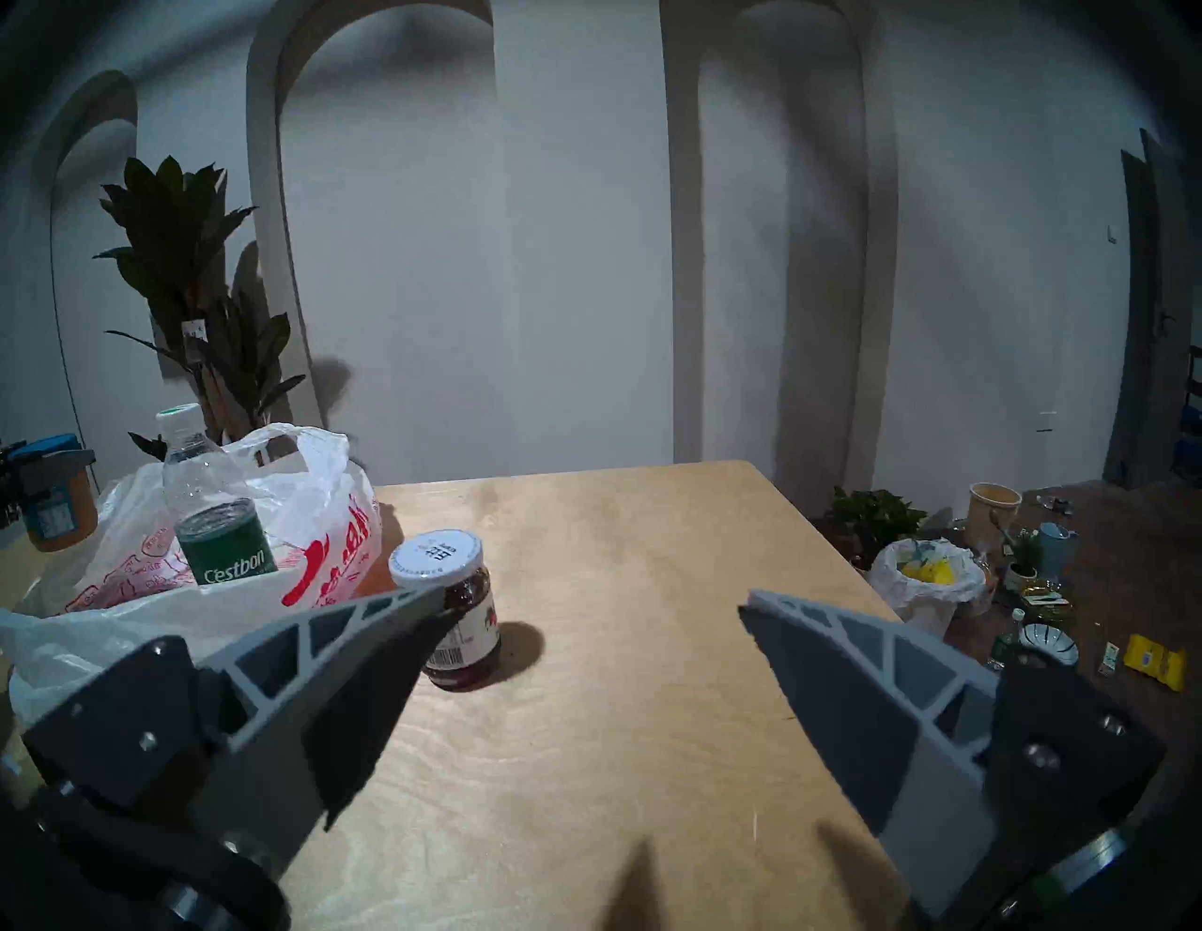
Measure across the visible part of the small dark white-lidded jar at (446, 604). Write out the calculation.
True size ≈ 10.0 cm
Opposite edges: (429, 532), (466, 686)
Size in pixels = √((466 - 429)² + (686 - 532)²) = 158 px
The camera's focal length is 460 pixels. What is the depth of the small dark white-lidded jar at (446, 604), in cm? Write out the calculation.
Distance = focal length · true size / size in pixels = 460 · 10.0 / 158 = 29.1 cm
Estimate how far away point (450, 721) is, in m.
0.260
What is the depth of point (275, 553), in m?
0.450
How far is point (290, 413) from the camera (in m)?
1.474
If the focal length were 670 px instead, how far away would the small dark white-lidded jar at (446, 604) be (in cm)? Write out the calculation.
Distance = focal length · true size / size in pixels = 670 · 10.0 / 158 = 42.4 cm
